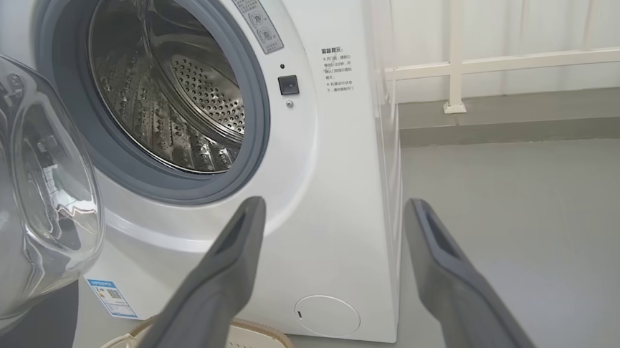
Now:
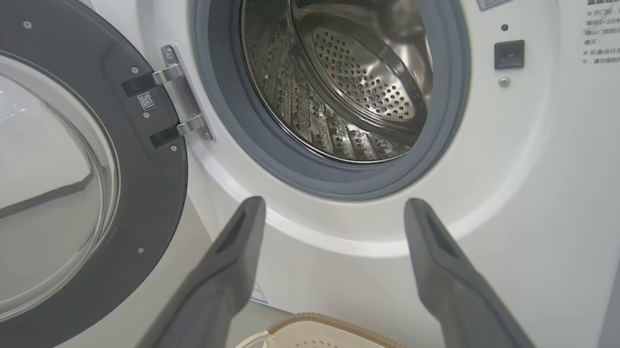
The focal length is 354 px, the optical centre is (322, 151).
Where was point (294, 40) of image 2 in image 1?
[154, 65]
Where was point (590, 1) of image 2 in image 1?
[323, 51]
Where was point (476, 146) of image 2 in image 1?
[281, 152]
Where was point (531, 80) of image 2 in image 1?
[305, 103]
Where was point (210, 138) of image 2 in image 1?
[65, 157]
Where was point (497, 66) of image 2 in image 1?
[282, 93]
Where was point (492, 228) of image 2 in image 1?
[299, 213]
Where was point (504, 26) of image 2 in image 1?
[282, 65]
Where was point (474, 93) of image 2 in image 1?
[272, 112]
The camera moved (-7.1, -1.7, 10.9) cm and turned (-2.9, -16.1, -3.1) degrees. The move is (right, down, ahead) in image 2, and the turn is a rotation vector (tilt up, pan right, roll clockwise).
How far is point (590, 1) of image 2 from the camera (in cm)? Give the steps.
Match in image 1: (323, 51)
Lens distortion: too large to triangulate
Estimated depth ≈ 22.5 cm
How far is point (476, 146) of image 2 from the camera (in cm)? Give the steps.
Match in image 1: (281, 152)
Lens distortion: small
Without the rotation = (281, 152) rotated by (2.9, 16.1, 3.1) degrees = (382, 134)
Disparity in x = 382 − 476 = -94 px
Pixels from centre = 382 − 322 = 60 px
Depth = (focal length × move right − pixels from centre × move ahead) ÷ disparity = (354 × (-7.1) − 60 × 10.9) ÷ (-94) = (-2513.4 − 654) ÷ (-94) = -3167.4 ÷ (-94) = 33.7 cm
